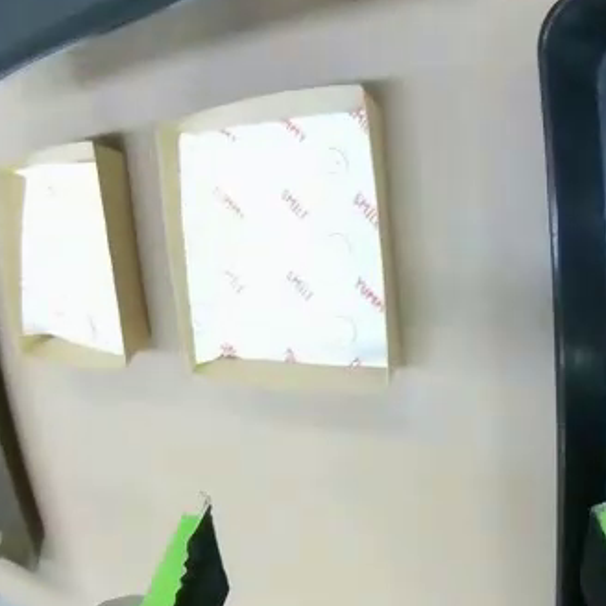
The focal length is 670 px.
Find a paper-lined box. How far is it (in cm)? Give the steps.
Location: (270, 178)
Edges: (266, 96), (289, 385)
Size in pixels = √((289 - 266)² + (385 - 96)²) = 290 px
Physical size ≈ 16.2 cm
Depth = focal length × physical size / size in pixels = 670 × 16.2 / 290 = 37.4 cm
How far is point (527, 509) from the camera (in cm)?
33.5
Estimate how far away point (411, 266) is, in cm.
32.9
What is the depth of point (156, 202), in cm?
39.5
